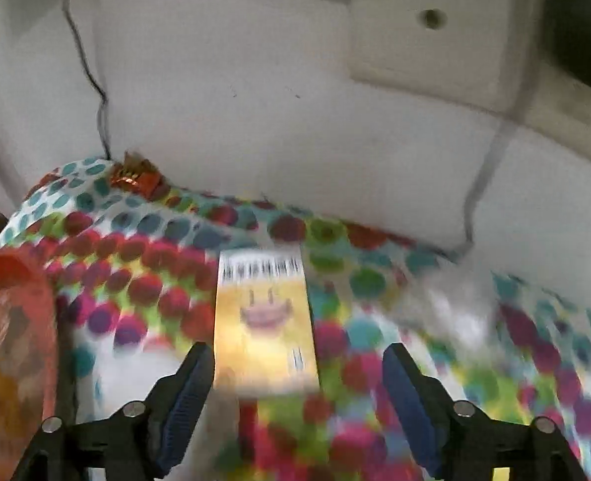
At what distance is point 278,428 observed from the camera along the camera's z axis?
138mm

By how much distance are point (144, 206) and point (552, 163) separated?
1.071 ft

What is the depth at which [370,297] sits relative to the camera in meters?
0.19

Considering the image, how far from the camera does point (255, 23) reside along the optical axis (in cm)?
15.6

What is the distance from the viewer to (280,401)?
0.15 m

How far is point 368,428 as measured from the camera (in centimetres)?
13.4

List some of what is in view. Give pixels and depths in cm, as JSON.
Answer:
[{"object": "basin", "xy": [35, 279], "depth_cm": 16.7}, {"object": "small yellow box", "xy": [263, 323], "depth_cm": 14.8}]

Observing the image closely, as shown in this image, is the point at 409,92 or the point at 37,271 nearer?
the point at 409,92

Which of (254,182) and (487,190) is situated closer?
(487,190)

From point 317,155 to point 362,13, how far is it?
106 millimetres

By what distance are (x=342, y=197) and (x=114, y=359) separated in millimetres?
199

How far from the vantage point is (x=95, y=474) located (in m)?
0.11

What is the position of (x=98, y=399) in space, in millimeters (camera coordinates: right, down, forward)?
(-127, 97, 145)

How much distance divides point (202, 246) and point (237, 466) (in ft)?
0.52

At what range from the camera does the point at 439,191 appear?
0.602ft

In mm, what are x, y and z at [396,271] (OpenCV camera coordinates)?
(69, 20, 201)

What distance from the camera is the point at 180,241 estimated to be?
9.23 inches

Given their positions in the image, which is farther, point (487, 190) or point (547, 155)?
point (487, 190)
